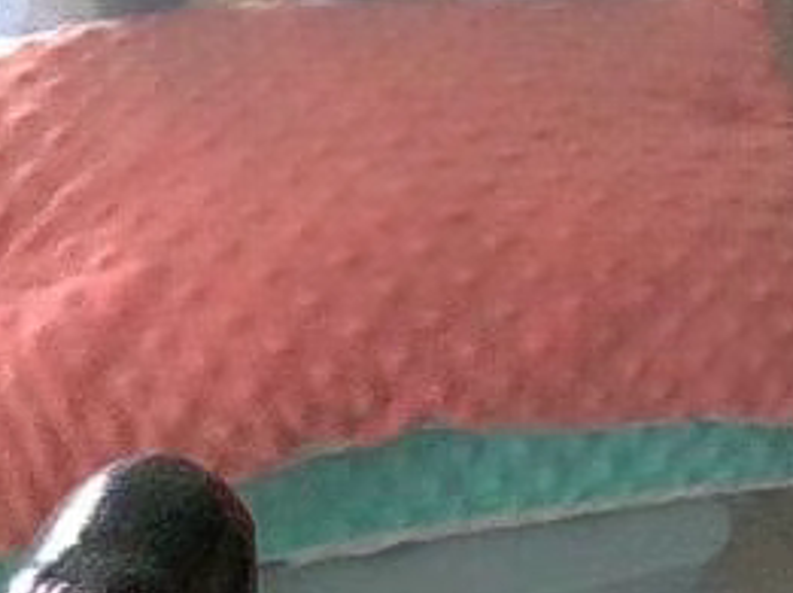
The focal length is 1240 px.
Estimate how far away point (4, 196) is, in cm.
48.1
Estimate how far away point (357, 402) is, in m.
0.461
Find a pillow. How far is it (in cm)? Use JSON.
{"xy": [360, 263], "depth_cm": 45.8}
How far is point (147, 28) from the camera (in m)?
0.536
